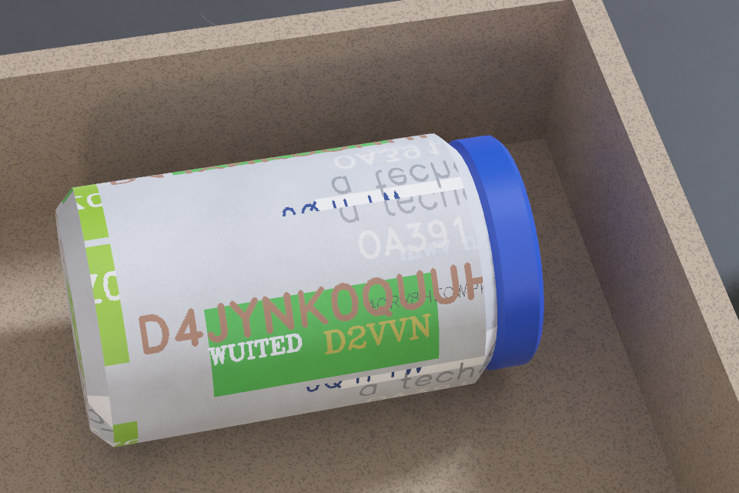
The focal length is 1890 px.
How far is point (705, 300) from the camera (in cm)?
56.1
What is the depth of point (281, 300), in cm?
55.4
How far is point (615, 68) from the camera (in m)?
0.61
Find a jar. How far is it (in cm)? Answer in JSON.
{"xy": [298, 283], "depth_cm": 55.5}
